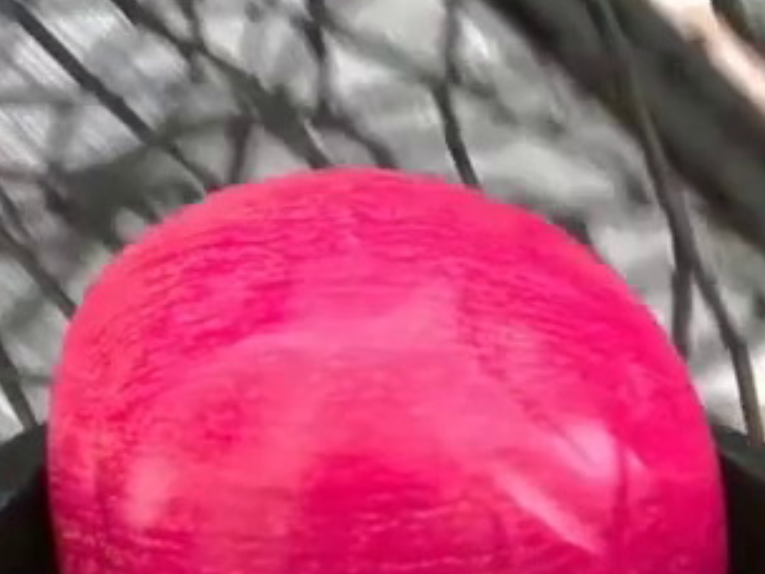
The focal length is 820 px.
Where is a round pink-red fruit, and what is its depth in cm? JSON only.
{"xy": [388, 469], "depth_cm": 6.8}
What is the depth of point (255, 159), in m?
0.204
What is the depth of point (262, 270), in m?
0.077
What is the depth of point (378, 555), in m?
0.068
